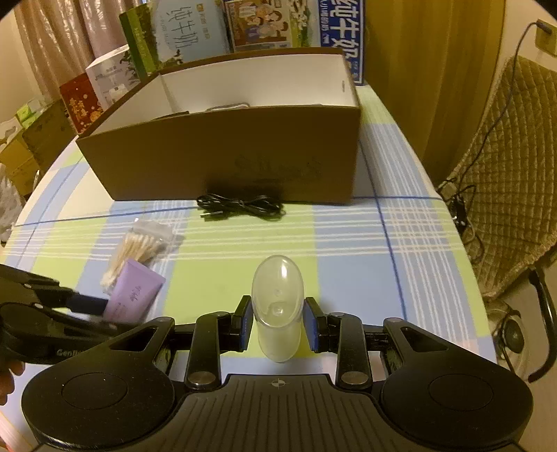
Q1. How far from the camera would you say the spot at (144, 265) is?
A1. Around 266mm

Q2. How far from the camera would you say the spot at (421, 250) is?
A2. Around 239mm

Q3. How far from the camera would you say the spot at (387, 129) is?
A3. Around 370mm

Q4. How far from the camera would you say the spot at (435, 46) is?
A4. Around 444mm

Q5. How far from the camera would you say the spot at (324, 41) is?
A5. Around 413mm

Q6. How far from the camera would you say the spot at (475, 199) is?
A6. Around 620mm

